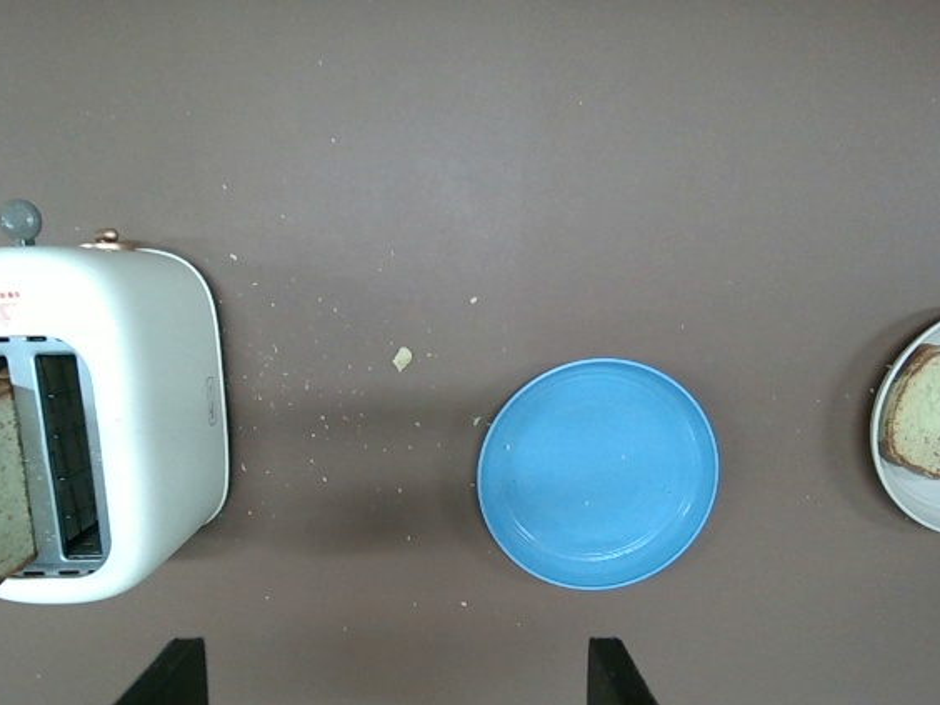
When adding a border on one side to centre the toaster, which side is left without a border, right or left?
right
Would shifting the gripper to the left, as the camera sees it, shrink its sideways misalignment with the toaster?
yes
